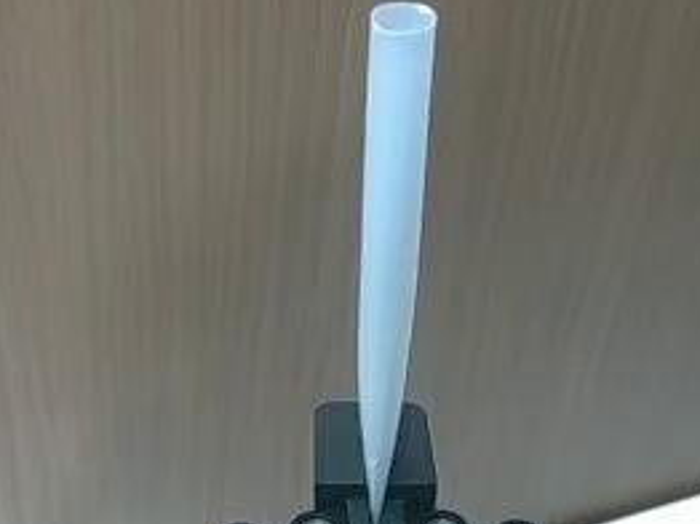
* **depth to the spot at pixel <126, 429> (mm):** 365
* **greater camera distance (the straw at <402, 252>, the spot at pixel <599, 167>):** spot at pixel <599, 167>
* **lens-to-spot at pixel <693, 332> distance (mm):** 468
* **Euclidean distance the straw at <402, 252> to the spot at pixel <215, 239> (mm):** 200
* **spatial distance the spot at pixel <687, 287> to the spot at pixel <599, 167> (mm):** 93
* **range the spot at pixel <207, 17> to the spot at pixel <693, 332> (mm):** 280
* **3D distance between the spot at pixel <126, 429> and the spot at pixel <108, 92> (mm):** 130
